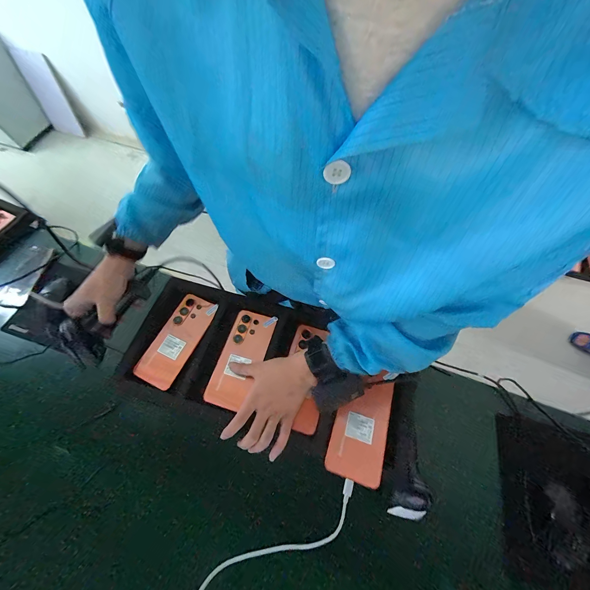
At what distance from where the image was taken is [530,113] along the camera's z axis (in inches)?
5.44

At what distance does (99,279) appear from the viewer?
1.445 feet

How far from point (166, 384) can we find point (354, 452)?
0.317 m

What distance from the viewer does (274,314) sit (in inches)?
19.86

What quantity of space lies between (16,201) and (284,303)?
2.101m

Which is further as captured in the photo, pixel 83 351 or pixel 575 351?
pixel 575 351

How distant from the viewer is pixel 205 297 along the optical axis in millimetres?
526

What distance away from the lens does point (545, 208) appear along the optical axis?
17.2 centimetres

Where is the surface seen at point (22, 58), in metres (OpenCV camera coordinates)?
(-1.688, -1.470, 1.656)

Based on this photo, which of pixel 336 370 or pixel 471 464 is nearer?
pixel 336 370

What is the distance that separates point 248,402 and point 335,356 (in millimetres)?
155

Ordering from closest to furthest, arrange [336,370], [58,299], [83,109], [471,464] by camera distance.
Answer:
[336,370]
[471,464]
[58,299]
[83,109]

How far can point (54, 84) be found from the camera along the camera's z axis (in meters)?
1.762

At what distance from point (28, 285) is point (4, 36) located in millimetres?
2050

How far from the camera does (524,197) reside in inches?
6.80

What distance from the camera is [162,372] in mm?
461

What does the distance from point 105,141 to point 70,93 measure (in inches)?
12.39

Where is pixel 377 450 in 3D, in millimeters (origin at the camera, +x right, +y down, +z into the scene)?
(118, 224, 383)

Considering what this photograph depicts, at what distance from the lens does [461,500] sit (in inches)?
19.08

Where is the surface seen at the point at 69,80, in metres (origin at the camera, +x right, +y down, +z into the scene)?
(-1.583, -1.502, 1.872)

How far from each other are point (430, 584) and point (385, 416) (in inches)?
11.84

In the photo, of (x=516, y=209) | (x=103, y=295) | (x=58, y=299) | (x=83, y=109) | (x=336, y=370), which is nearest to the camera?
(x=516, y=209)

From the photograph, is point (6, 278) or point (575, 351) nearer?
point (6, 278)
